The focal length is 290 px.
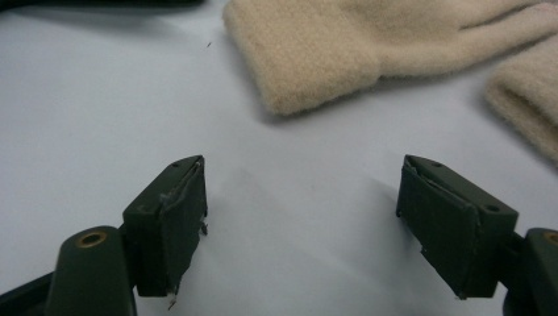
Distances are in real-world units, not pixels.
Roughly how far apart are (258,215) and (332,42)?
80 millimetres

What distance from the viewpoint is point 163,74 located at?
0.14 meters

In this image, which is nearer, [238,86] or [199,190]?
[199,190]

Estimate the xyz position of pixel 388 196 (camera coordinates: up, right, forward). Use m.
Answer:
(-0.015, 0.042, 0.109)

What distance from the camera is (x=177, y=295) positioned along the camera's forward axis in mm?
93

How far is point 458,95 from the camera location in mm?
134

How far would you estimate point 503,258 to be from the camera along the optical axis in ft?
0.20

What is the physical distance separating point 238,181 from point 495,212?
0.08 metres

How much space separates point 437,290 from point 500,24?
0.14 metres

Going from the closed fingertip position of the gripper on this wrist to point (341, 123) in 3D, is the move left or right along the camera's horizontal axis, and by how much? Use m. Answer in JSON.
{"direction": "right", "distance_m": 0.019}

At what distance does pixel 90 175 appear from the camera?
0.11m

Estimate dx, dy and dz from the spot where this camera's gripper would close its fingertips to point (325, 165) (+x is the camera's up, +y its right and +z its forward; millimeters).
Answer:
(3, 10, 4)

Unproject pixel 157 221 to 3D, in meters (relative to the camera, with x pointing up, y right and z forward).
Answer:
(-0.014, -0.026, 0.061)

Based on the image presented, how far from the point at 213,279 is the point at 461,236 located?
7.4cm

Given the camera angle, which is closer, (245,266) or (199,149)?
(245,266)

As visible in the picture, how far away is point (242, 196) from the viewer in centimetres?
11.0

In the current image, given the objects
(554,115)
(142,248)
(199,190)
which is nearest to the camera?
(142,248)

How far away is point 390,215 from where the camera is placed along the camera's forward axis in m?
0.11

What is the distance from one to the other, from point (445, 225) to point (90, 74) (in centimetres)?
16.4

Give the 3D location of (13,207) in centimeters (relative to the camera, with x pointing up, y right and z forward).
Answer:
(-1.9, -10.0, 10.8)

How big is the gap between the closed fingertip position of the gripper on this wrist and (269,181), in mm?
13

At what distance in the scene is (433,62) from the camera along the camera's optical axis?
127 mm

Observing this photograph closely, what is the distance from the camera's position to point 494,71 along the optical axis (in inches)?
4.89

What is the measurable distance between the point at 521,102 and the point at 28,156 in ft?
0.68

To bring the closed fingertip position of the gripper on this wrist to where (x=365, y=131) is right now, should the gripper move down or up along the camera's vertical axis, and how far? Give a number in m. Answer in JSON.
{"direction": "up", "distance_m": 0.018}

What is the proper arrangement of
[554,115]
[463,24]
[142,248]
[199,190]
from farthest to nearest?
[463,24] → [554,115] → [199,190] → [142,248]

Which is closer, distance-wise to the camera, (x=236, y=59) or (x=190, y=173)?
(x=190, y=173)
